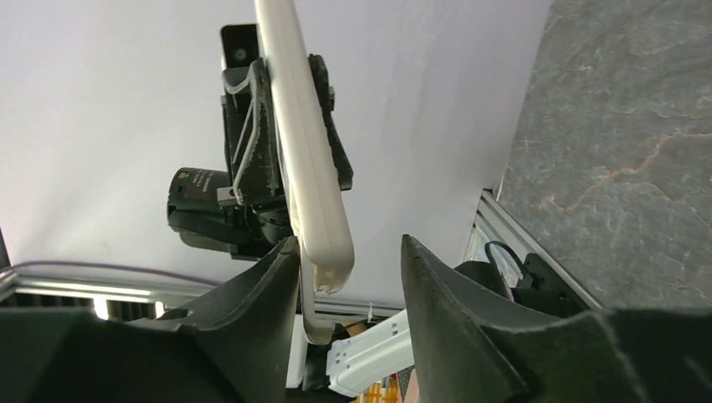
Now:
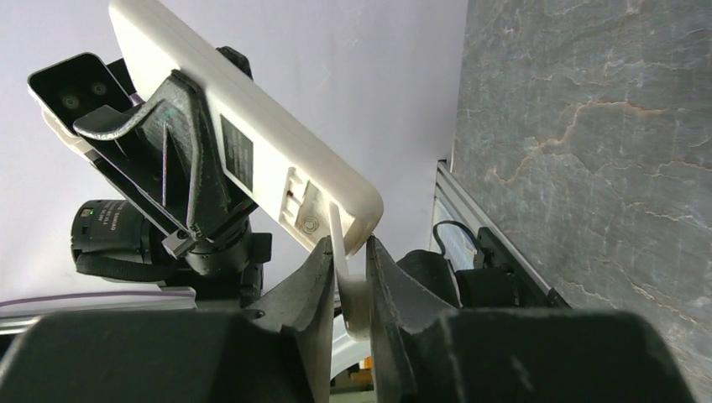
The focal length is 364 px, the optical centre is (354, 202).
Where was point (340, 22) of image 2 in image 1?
[414, 43]
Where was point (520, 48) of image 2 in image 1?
[597, 84]
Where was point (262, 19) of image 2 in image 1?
[343, 30]
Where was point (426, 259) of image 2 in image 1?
[483, 268]
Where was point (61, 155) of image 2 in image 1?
[130, 127]
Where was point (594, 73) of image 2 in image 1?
[685, 107]
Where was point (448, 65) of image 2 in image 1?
[508, 98]
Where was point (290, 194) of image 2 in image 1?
moved
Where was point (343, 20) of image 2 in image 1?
[418, 42]
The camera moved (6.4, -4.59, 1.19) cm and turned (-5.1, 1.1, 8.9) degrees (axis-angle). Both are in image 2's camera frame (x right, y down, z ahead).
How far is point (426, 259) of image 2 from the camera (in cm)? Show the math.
In image 1: (483, 268)
Lens distortion: small
Without the rotation = (483, 268) rotated by (5.1, -1.1, -8.9) degrees = (480, 215)
Shift in x = 480 - 426 = 54 px
Pixels from centre = 480 - 354 = 126 px
Depth = (focal length * move right - pixels from centre * move ahead) / shift = (364 * 6.4 - 126 * 1.19) / 54 = (2329.6 - 149.94) / 54 = 2179.66 / 54 = 40.4 cm
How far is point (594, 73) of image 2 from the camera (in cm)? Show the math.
In image 1: (685, 107)
Lens distortion: small
Without the rotation = (685, 107) rotated by (5.1, -1.1, -8.9) degrees = (662, 22)
Shift in x = 662 - 594 = 68 px
Pixels from centre = 662 - 354 = 308 px
Depth = (focal length * move right - pixels from centre * move ahead) / shift = (364 * 6.4 - 308 * 1.19) / 68 = (2329.6 - 366.52) / 68 = 1963.08 / 68 = 28.9 cm
